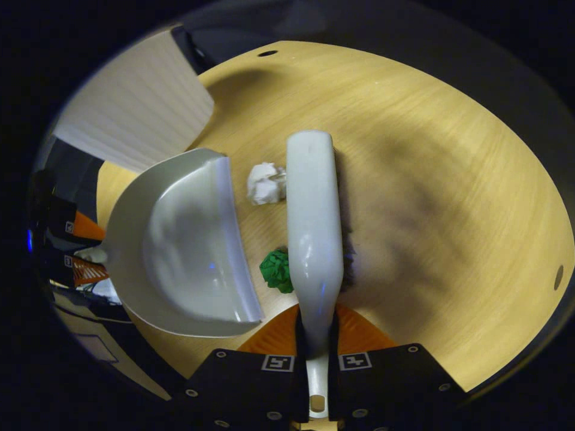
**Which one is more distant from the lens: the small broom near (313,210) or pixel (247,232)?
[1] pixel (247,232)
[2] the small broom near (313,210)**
[1] pixel (247,232)

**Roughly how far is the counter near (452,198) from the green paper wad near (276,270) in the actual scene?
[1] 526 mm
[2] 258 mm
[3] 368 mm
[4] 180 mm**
[4] 180 mm

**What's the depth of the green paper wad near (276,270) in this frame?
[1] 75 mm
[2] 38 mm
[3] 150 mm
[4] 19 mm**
[3] 150 mm

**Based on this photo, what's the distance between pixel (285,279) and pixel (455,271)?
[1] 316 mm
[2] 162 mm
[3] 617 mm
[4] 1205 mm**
[2] 162 mm

